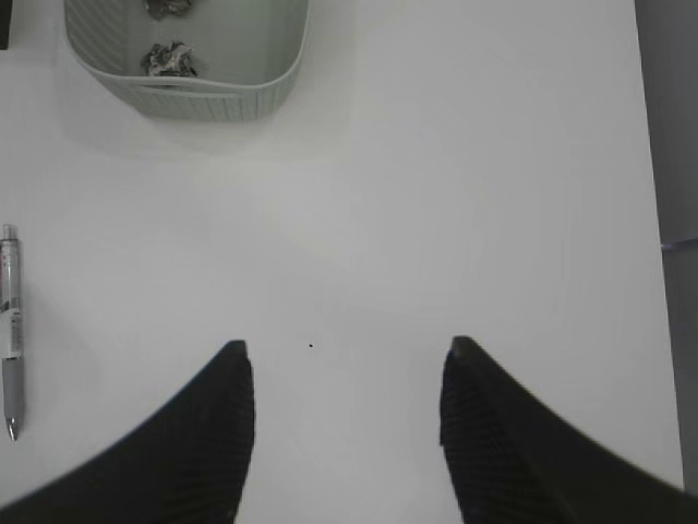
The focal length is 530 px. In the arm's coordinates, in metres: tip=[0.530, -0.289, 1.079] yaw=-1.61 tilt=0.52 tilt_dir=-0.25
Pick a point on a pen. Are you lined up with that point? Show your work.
Pen: at (11, 286)
Where the gripper would land: (292, 304)
Gap right in the image ≈ -0.198 m
Gap up in the image ≈ 0.015 m
Image right, in the arm's axes = (cos(yaw), sin(yaw)) = (cos(-1.61), sin(-1.61)) = (-0.039, -0.999)
Image up, in the arm's axes = (-sin(yaw), cos(yaw)) = (0.999, -0.039)
Move = gap right × image right + gap up × image up = -0.198 × (-0.039, -0.999) + 0.015 × (0.999, -0.039) = (0.023, 0.197) m
Goal = tip + move = (0.530, -0.289) + (0.023, 0.197) = (0.553, -0.092) m
Distance to move = √(0.023² + 0.197²) = 0.198 m
Lined up (within 0.02 m)? 0.198 ≥ 0.02, so no
